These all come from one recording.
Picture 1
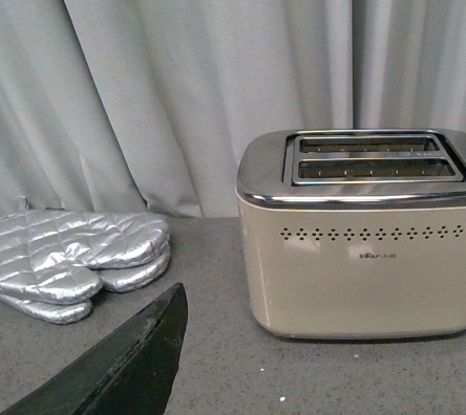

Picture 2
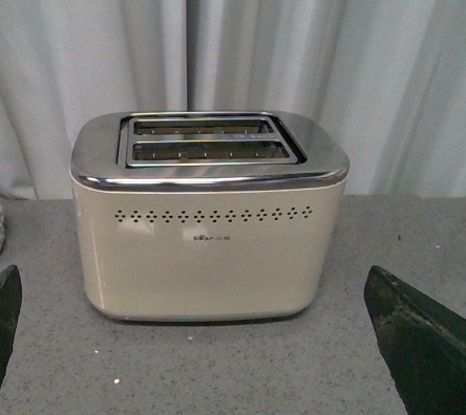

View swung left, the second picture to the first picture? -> yes
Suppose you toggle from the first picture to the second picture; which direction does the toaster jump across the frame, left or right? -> left
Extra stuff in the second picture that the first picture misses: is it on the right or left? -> right
